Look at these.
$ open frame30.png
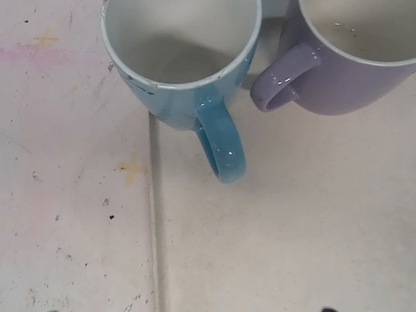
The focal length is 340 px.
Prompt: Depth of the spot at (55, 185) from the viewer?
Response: 25.7cm

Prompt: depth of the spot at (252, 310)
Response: 23.7cm

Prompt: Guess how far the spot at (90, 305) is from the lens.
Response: 23.9cm

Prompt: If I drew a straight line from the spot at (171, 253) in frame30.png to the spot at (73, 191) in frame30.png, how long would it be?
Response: 8.6cm

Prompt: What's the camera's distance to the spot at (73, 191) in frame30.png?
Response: 25.6cm

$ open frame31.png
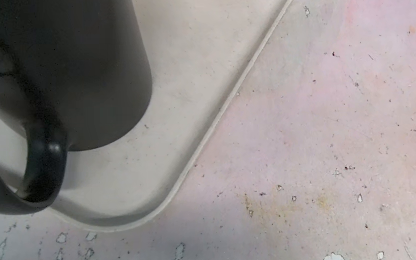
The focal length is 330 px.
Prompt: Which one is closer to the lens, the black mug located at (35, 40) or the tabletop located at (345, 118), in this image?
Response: the black mug

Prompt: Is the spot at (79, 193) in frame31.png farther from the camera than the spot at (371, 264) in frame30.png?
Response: no

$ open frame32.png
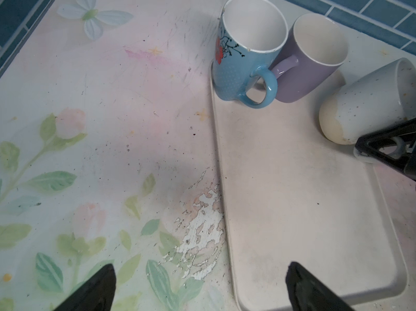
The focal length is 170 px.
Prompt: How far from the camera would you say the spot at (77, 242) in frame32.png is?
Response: 20.2cm

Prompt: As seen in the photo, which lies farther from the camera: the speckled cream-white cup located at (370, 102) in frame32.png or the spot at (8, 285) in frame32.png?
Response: the speckled cream-white cup located at (370, 102) in frame32.png

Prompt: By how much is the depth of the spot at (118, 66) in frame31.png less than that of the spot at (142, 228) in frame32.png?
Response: 4.9cm

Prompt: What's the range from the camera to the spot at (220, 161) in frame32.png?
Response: 26.2cm

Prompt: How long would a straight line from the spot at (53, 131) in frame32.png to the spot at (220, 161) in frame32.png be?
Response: 23.8cm

